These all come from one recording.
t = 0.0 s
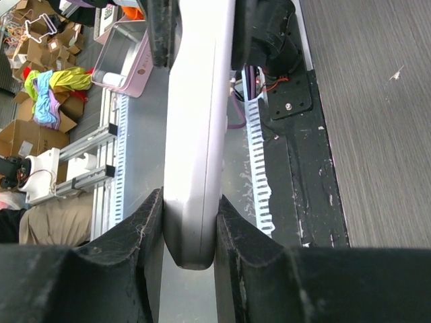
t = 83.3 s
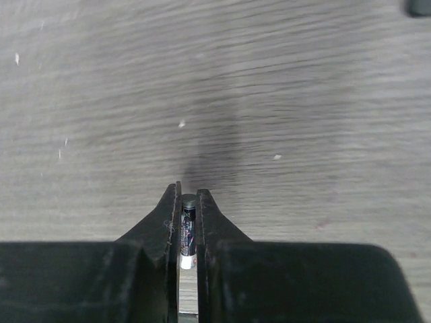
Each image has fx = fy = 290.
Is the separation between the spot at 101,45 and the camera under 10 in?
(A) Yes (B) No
A
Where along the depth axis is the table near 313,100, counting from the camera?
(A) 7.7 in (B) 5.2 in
B
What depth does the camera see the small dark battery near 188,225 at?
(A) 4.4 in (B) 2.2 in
A
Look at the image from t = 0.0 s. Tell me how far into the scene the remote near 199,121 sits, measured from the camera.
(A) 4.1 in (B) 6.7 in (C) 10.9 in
A
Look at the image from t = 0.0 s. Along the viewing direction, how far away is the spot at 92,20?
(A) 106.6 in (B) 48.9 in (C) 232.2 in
B
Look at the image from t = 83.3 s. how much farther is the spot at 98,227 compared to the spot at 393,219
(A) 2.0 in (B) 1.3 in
B
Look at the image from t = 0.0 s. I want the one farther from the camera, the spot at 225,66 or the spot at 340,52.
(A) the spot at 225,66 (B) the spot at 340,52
B
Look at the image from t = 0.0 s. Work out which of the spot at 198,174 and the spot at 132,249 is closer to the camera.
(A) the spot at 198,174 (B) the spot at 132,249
B
